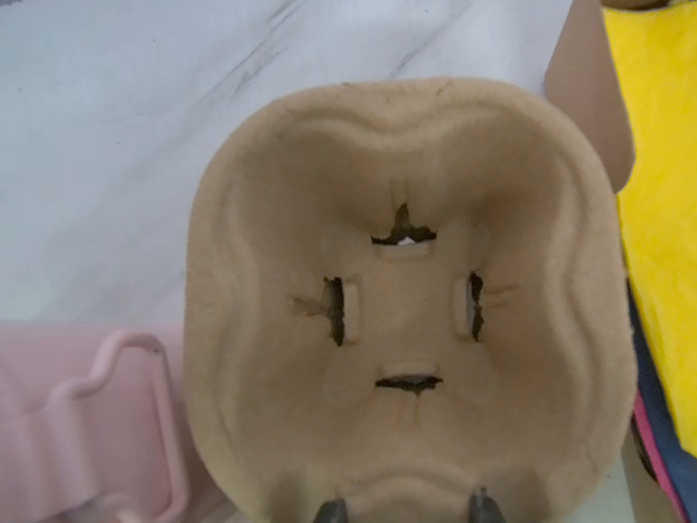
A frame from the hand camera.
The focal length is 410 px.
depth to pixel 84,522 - 8.4cm
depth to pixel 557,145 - 9.2cm
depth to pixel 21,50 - 24.1cm
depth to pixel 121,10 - 23.0cm
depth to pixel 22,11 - 24.5cm
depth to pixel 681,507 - 10.3cm
